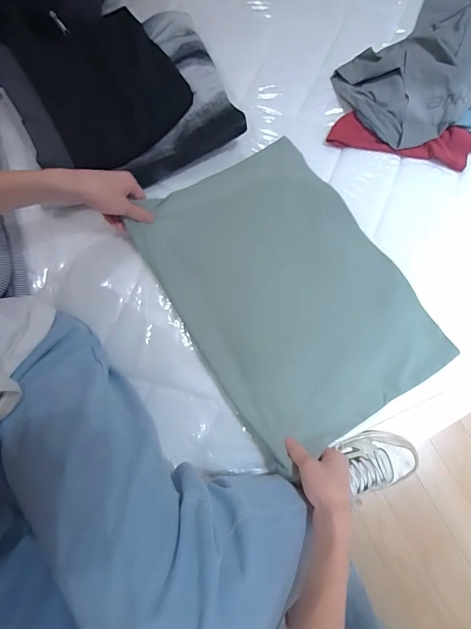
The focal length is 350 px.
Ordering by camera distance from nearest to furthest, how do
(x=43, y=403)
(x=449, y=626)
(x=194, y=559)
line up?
(x=194, y=559) → (x=43, y=403) → (x=449, y=626)

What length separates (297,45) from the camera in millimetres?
674

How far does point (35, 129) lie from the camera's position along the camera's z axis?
22.77 inches

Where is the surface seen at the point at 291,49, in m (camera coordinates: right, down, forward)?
(0.115, -0.502, 0.675)

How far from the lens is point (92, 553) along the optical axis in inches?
10.27

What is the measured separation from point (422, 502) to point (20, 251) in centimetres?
108.6

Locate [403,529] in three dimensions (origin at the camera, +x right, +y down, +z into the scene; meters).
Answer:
(0.465, 0.592, 0.876)

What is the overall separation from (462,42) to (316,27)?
0.878 feet

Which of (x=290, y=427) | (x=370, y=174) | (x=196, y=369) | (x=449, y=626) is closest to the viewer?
(x=290, y=427)

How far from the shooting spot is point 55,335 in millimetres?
483

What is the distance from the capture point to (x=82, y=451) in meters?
0.325

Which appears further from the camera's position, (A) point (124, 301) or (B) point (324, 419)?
(A) point (124, 301)

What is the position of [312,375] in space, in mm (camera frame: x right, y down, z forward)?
(116, 91, 488)

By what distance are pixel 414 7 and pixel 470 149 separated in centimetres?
33.6

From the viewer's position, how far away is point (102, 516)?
274mm

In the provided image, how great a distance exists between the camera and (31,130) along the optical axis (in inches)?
22.68

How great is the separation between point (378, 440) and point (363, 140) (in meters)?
0.549

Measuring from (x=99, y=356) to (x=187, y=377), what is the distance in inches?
4.69

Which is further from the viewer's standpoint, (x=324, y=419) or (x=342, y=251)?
(x=342, y=251)

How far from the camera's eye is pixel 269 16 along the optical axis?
2.295ft

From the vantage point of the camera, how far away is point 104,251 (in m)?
0.589

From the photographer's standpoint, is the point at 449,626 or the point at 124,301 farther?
the point at 449,626

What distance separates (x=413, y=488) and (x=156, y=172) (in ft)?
3.251
